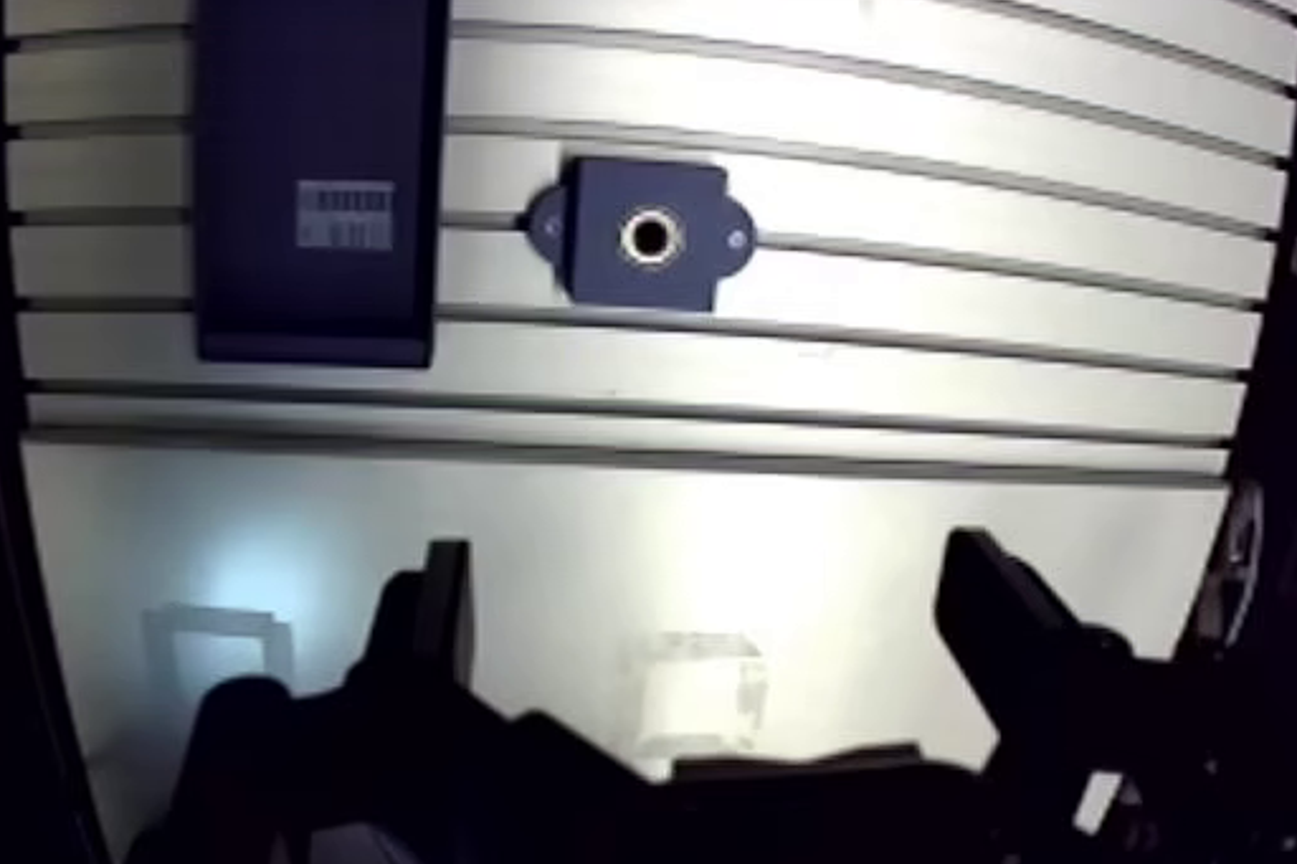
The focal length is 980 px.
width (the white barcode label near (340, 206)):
3.4 centimetres
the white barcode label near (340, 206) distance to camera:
48.5 centimetres
